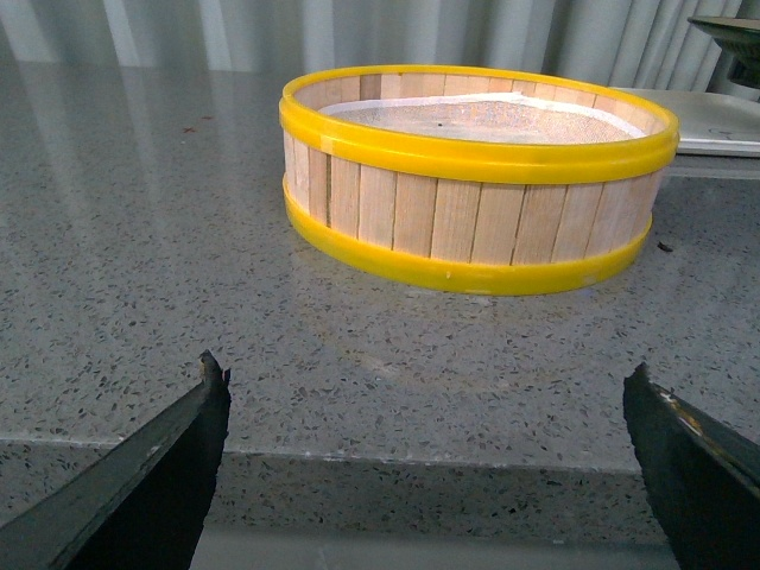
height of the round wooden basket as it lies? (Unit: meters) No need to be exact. 0.07 m
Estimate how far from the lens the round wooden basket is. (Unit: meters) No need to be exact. 0.20 m
